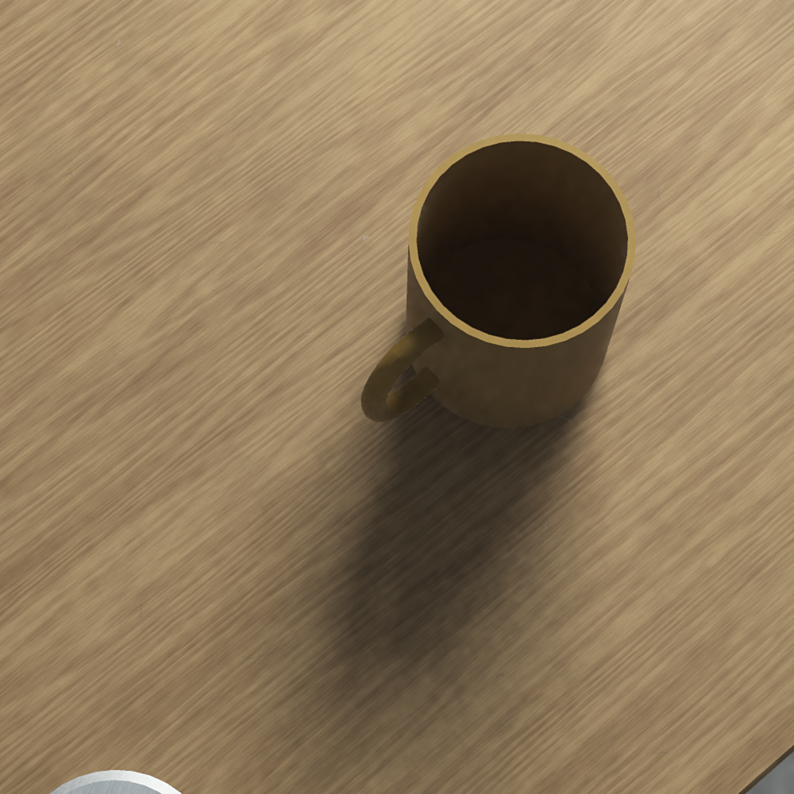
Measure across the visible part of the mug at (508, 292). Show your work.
Actual span ≈ 8.5 cm
Opposite edges: (407, 264), (615, 322)
Apparent span = √((615 − 407)² + (322 − 264)²) = 216 px
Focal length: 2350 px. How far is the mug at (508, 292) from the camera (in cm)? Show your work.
Distance from the camera = focal length × actual span / apparent span = 2350 × 8.5 / 216 = 92.5 cm
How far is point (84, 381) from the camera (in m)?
0.988
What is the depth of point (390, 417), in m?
0.941
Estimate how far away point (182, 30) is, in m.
1.033
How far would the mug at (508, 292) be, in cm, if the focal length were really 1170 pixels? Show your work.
Distance from the camera = focal length × actual span / apparent span = 1170 × 8.5 / 216 = 46.0 cm
